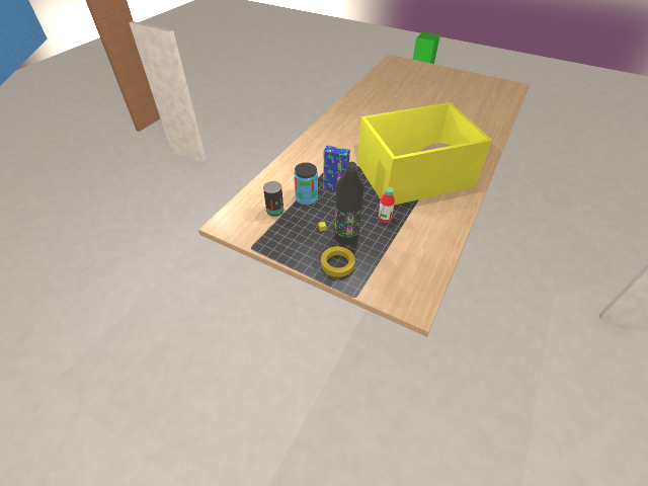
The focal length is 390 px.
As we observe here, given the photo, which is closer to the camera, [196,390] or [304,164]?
[304,164]

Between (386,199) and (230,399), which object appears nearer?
(386,199)

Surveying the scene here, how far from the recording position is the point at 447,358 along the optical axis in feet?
6.511

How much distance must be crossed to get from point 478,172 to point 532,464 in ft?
4.136

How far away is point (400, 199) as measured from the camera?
150.3cm

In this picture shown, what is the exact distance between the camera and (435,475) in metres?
1.629

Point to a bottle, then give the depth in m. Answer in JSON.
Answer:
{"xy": [387, 206], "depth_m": 1.385}

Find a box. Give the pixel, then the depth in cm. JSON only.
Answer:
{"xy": [334, 165], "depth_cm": 147.5}

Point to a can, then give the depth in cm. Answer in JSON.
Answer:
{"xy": [273, 198], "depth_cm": 139.5}

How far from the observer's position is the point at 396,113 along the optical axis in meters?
1.562

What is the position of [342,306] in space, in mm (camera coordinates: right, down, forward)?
(106, 358, 2196)

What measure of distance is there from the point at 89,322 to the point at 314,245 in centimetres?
151.0

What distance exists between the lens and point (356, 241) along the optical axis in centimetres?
137.8

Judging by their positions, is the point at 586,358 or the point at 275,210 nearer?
the point at 275,210

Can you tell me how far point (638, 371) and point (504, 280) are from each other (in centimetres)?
74.8

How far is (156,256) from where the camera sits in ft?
7.994

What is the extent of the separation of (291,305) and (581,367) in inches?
60.21

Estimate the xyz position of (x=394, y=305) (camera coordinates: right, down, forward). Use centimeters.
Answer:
(21.7, 19.2, 119.7)

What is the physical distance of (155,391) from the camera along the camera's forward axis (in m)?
1.861

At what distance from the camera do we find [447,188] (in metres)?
1.541
